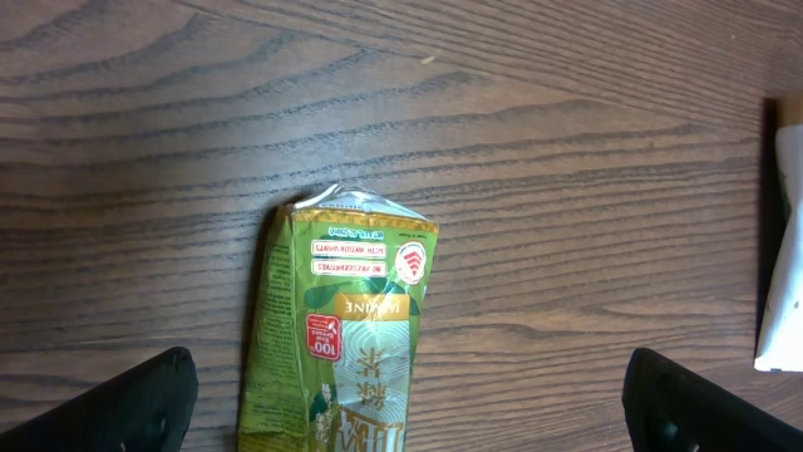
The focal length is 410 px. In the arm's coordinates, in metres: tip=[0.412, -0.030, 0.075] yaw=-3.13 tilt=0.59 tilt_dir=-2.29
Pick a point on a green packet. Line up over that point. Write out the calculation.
Green packet: pixel (349, 251)
Spot straight below the gripper: (350, 329)
Gap right in the picture: about 0.000 m
Gap up in the picture: about 0.024 m
Picture right, in the arm's axes = (cos(yaw), sin(yaw)) = (cos(-3.13), sin(-3.13)) = (-1.000, -0.012)
Picture up, in the arm's axes = (-sin(yaw), cos(yaw)) = (0.012, -1.000)
Move = gap right * picture right + gap up * picture up = 0.000 * (-1.000, -0.012) + 0.024 * (0.012, -1.000) = (0.000, -0.024) m
Target = tip + move = (0.412, -0.030) + (0.000, -0.024) = (0.412, -0.054) m
Length of the move = sqrt(0.000^2 + (-0.024)^2) = 0.024 m
Lined up before moving (within 0.02 m)? 0.024 >= 0.02, so no
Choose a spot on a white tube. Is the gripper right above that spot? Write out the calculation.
White tube: pixel (779, 353)
Spot straight below the gripper: (350, 329)
Gap right in the picture: about 0.385 m
Gap up in the picture: about -0.075 m
Picture right, in the arm's axes = (cos(yaw), sin(yaw)) = (cos(-3.13), sin(-3.13)) = (-1.000, -0.012)
Picture up, in the arm's axes = (-sin(yaw), cos(yaw)) = (0.012, -1.000)
Move = gap right * picture right + gap up * picture up = 0.385 * (-1.000, -0.012) + (-0.075) * (0.012, -1.000) = (-0.386, 0.070) m
Target = tip + move = (0.412, -0.030) + (-0.386, 0.070) = (0.026, 0.040) m
Length of the move = sqrt((-0.386)^2 + 0.070^2) = 0.392 m
Lined up (within 0.02 m)? 0.392 >= 0.02, so no
